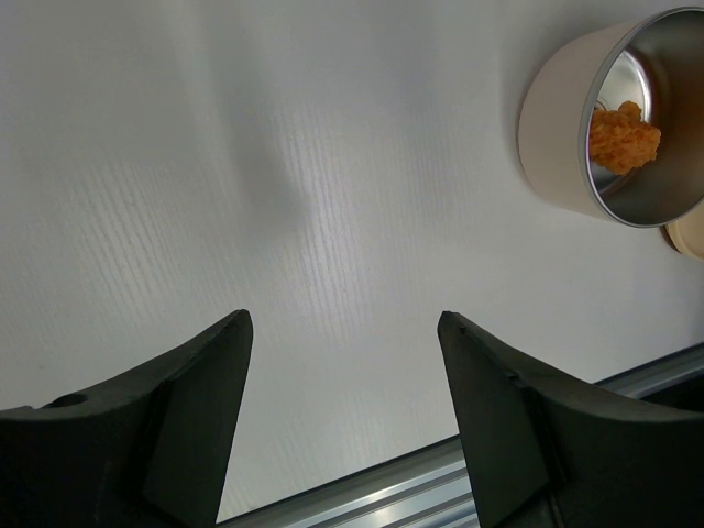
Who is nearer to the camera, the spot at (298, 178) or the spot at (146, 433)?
The spot at (146, 433).
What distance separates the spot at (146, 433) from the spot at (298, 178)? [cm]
~19.4 centimetres.
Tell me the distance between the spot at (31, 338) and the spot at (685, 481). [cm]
~28.5 centimetres.
